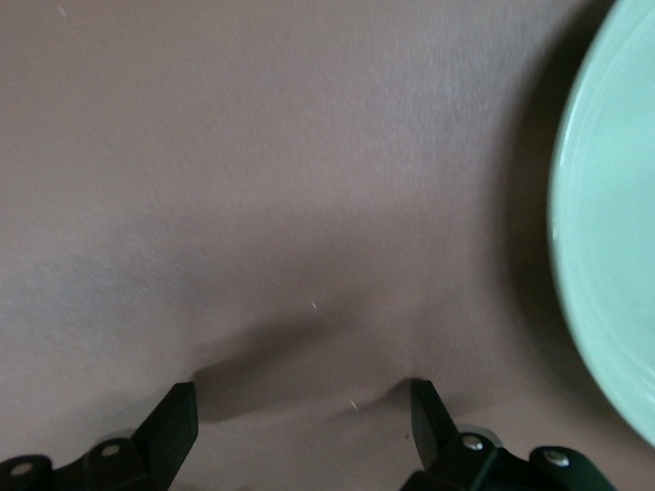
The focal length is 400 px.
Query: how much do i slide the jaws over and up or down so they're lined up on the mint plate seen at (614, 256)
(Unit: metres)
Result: right by 0.108, then up by 0.060
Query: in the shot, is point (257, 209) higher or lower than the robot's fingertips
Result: higher
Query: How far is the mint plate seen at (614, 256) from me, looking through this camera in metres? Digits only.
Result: 0.135
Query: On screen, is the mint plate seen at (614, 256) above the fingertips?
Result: yes
